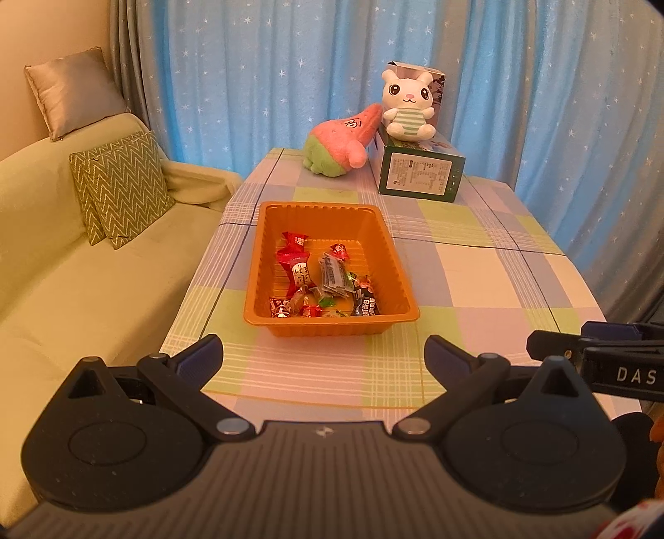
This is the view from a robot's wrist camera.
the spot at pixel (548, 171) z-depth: 86.5 centimetres
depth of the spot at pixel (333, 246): 54.1 centimetres
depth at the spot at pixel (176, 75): 107.0 centimetres
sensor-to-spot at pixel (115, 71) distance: 105.2 centimetres
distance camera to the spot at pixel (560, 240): 98.3 centimetres
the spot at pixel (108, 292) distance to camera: 83.9 centimetres
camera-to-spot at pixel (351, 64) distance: 89.6 centimetres
